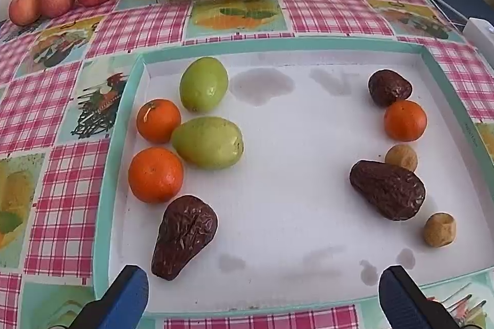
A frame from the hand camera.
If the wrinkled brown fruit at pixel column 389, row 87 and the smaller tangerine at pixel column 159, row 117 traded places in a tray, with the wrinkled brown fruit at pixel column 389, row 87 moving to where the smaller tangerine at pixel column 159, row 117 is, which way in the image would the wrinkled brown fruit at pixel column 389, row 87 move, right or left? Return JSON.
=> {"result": "left"}
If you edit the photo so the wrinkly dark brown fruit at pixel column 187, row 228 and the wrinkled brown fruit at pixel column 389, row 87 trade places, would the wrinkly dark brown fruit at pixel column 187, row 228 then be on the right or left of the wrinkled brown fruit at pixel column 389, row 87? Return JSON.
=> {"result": "right"}
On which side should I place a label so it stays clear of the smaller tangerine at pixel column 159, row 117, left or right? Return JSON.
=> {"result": "right"}
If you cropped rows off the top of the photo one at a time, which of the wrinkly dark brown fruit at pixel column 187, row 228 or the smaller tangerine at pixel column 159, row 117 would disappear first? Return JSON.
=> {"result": "the smaller tangerine"}
